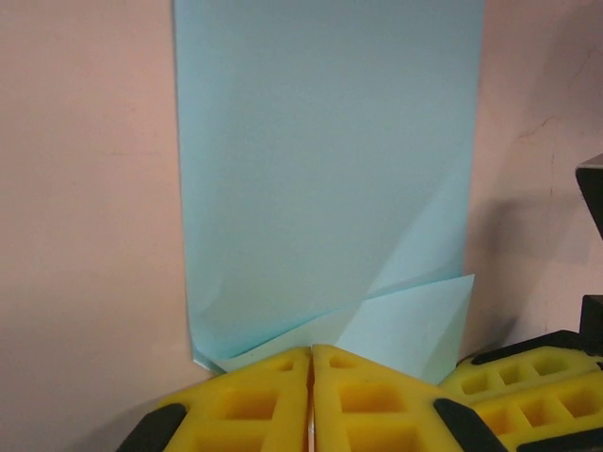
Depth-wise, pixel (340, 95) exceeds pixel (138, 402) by two centimetres.
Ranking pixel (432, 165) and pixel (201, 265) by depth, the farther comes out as pixel (432, 165).
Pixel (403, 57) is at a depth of ten centimetres.
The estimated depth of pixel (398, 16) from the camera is ten centimetres.
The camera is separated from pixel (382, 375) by seven centimetres.
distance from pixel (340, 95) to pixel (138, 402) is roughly eight centimetres
